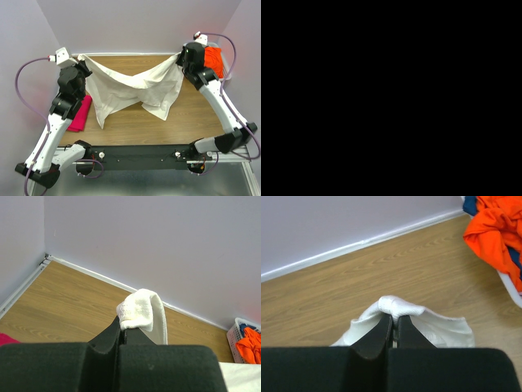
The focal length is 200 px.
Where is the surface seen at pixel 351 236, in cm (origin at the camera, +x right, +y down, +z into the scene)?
(-12.1, -17.4, 61.3)

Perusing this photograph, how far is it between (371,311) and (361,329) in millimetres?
20

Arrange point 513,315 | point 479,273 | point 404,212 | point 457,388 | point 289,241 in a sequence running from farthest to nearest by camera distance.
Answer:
point 289,241 → point 404,212 → point 479,273 → point 513,315 → point 457,388

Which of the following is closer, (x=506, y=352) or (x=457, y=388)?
(x=457, y=388)

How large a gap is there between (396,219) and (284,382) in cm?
58.3

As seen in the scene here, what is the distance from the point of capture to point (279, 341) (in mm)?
605

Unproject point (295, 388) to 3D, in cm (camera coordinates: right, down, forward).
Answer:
(-1.4, 1.4, 3.2)

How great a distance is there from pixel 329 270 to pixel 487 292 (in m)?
0.458

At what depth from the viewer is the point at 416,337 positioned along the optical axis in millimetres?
90

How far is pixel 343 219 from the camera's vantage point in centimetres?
54.9

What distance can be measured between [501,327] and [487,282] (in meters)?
0.107

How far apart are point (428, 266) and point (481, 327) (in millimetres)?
203

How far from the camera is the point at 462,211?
549mm

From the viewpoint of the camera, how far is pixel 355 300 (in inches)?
22.35

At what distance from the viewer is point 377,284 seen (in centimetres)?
56.3

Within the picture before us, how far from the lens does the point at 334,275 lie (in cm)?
62.1

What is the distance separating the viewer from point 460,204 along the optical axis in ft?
1.778

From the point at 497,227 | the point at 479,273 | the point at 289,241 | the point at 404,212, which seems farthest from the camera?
the point at 289,241

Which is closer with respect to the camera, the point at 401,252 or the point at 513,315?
the point at 513,315

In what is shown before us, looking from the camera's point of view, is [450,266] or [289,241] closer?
[450,266]

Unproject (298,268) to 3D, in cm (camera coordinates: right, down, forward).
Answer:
(-30.6, -8.4, 68.2)

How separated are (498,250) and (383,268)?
30.5 cm

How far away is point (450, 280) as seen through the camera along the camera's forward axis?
1.630ft
